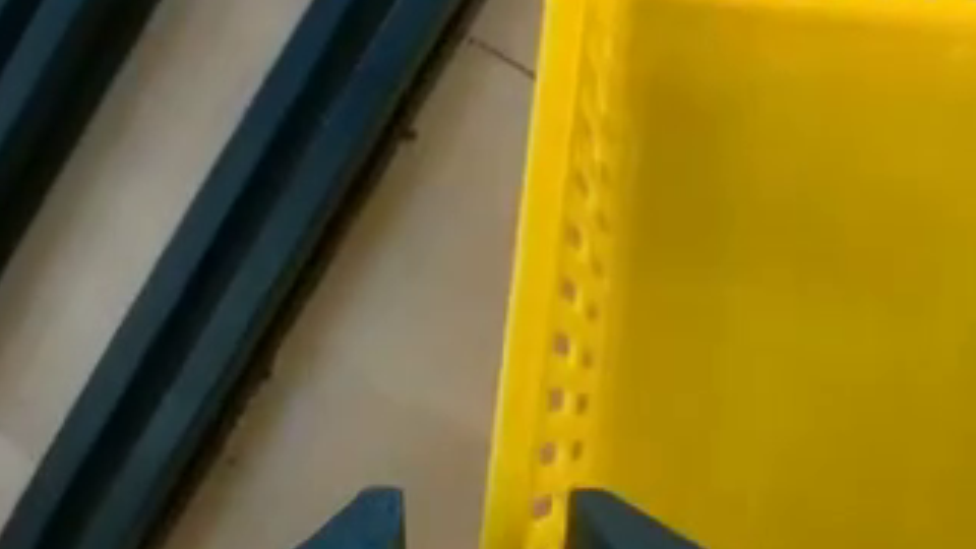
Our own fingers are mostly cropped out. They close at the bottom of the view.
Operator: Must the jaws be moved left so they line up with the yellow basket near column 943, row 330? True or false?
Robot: False
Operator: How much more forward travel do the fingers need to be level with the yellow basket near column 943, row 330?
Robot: Approx. 57 millimetres.
